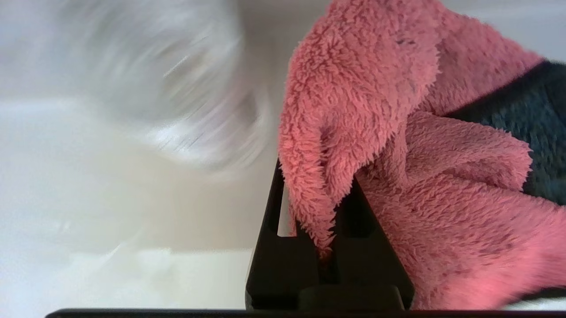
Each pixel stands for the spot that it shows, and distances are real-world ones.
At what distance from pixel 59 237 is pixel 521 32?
0.310 meters

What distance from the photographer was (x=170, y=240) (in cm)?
19.1

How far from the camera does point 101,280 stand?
0.613ft

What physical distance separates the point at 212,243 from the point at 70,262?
0.098 metres

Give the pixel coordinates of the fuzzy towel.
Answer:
[398,132]

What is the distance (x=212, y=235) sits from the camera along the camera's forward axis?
0.190 metres

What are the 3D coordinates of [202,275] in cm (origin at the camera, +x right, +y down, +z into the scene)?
(-5.2, 7.2, 18.4)

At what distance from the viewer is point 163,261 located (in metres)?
0.188

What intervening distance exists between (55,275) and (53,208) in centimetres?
4.6

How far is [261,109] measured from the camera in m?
0.173

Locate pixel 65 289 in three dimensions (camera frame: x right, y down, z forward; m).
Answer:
(-0.144, 0.083, 0.187)

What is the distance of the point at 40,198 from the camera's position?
0.663 ft

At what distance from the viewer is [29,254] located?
19.3 centimetres

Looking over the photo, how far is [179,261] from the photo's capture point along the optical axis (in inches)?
7.37
